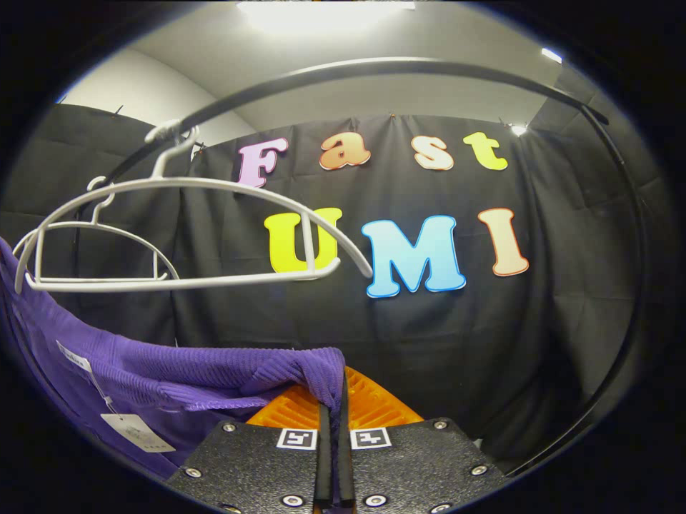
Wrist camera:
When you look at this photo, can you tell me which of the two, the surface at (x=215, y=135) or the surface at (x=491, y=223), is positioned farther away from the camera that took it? surface at (x=215, y=135)
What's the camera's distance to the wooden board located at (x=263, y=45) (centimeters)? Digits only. Wooden board not found.
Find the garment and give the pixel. (x=176, y=378)
